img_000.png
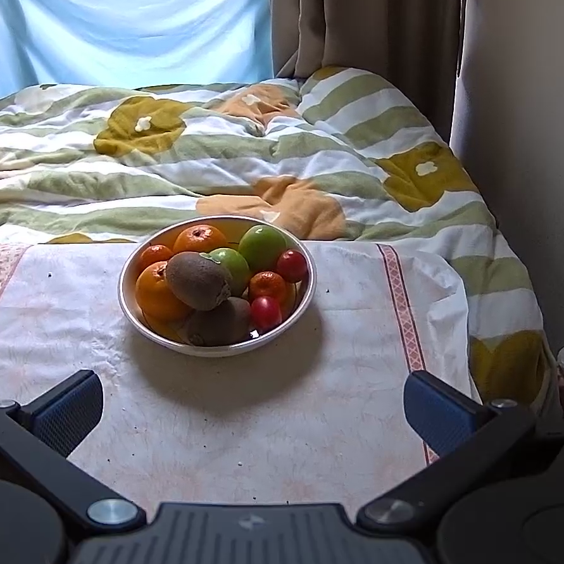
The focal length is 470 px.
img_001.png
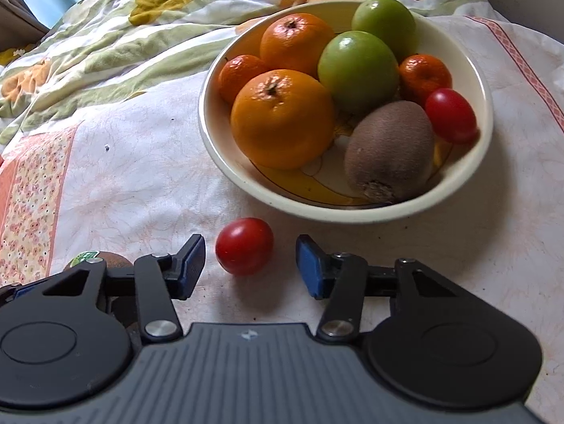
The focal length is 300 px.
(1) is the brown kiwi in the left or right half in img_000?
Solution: left
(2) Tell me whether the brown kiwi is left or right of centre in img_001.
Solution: right
